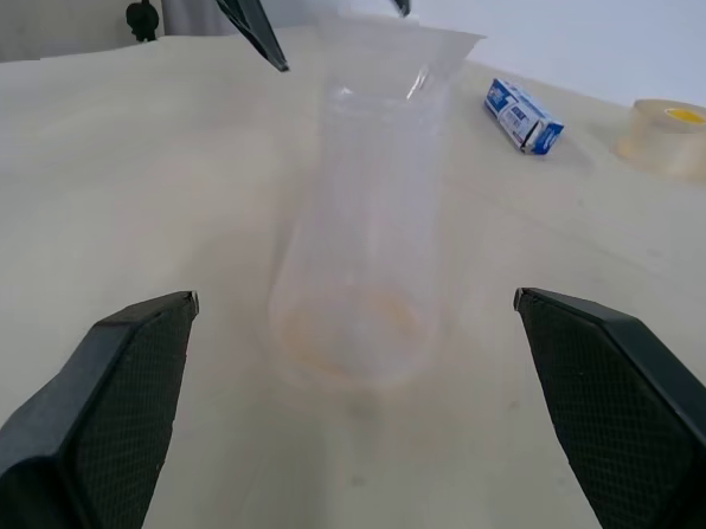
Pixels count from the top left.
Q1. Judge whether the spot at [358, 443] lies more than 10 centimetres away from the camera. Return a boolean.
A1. true

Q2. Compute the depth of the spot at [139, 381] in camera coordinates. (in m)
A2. 0.070 metres

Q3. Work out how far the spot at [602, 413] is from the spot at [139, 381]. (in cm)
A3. 7.1 centimetres

